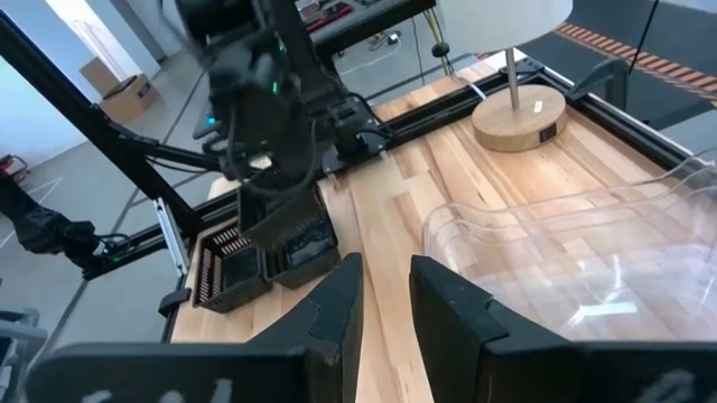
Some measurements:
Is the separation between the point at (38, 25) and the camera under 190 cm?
Nope.
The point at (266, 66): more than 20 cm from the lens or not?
Yep.
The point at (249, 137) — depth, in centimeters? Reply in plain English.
The point at (249, 137) sits 35.0 cm from the camera.
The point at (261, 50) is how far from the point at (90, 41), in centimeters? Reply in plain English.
The segment joining the point at (90, 41) and the point at (261, 50) has a length of 549.6 cm.
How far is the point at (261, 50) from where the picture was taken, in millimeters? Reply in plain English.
The point at (261, 50) is at a depth of 326 mm.
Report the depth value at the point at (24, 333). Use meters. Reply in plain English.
The z-distance from the camera to the point at (24, 333) is 1.334 m.
